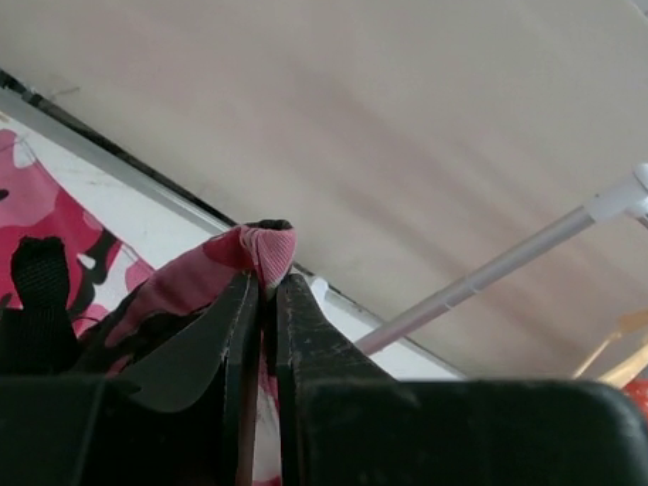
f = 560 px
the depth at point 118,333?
15.7 cm
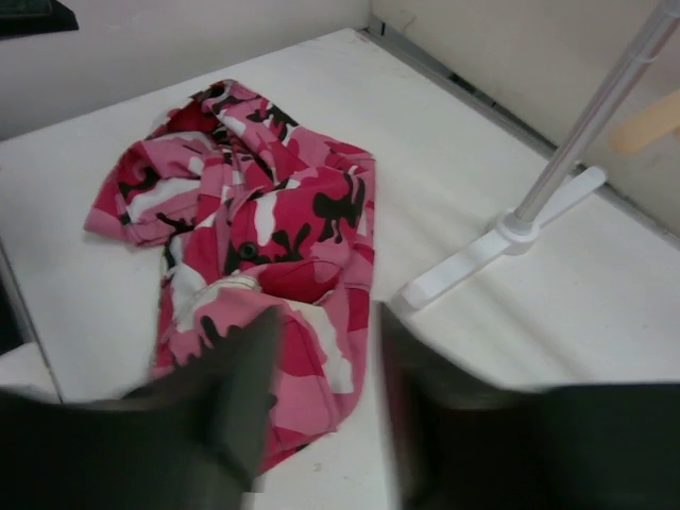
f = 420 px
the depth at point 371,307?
47.4 cm
